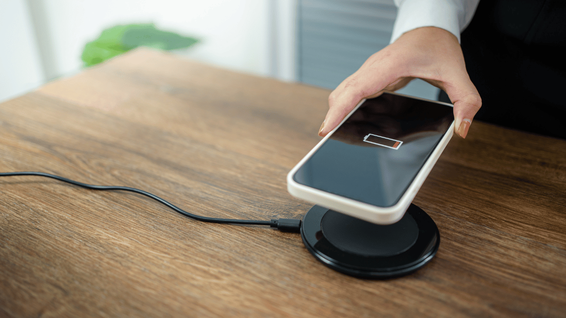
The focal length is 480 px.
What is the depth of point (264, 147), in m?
0.456
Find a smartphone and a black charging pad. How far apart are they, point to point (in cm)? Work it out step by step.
Smartphone: at (375, 158), depth ≈ 33.0 cm
Black charging pad: at (370, 242), depth ≈ 32.2 cm
Gap in the image plane ≈ 5.7 cm
Depth gap = 33.0 - 32.2 = 0.8 cm
Total distance = sqrt(gap in the image plane^2 + depth gap^2) = sqrt(5.7^2 + 0.8^2) = 5.8 cm
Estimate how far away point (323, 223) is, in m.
0.343
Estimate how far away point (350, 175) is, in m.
0.310
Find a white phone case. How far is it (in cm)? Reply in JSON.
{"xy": [362, 206], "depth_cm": 28.0}
